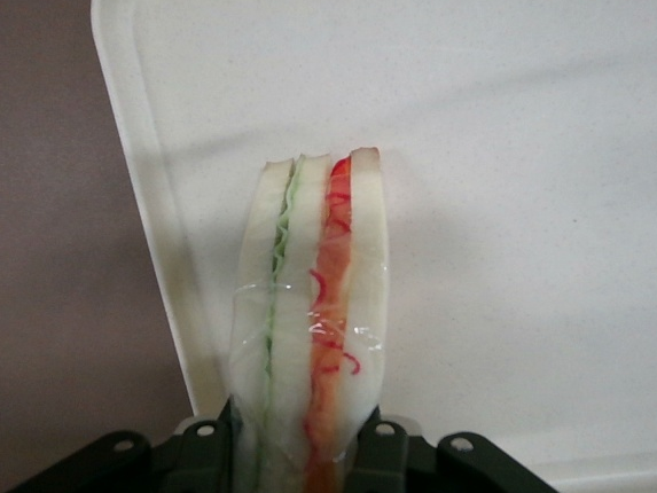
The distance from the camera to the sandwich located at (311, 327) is 5.0 in.
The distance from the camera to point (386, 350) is 7.8 in.
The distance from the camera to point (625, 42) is 6.6 in.
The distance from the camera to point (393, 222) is 7.4 in.
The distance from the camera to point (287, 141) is 7.3 in.
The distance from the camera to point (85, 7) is 7.4 in.
